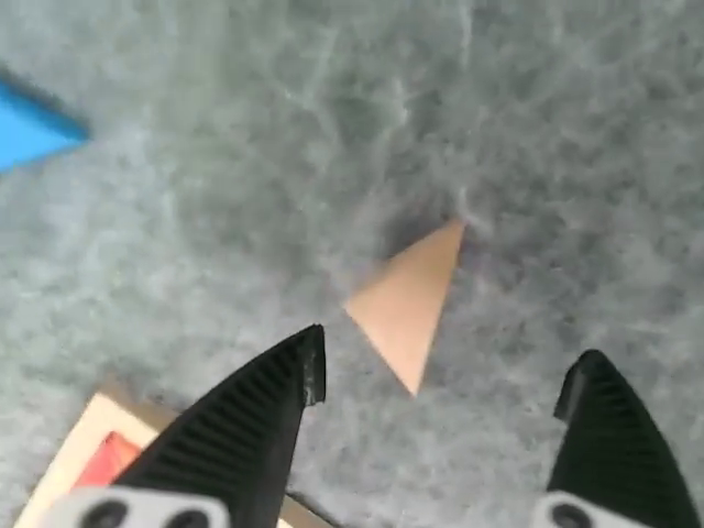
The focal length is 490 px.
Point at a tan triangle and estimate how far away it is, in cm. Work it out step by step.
Position in the image: (397, 308)
Endpoints: (364, 286), (441, 309)
Size in pixels = sqrt((441 - 364)**2 + (309 - 286)**2) = 80 px
True size ~ 2.1 cm
Depth = focal length * true size / size in pixels = 490 * 2.1 / 80 = 12.9 cm
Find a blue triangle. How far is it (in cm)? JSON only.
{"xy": [35, 132], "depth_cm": 12.7}
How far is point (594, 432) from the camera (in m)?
0.090
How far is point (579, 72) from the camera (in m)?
0.106
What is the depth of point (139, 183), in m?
0.134
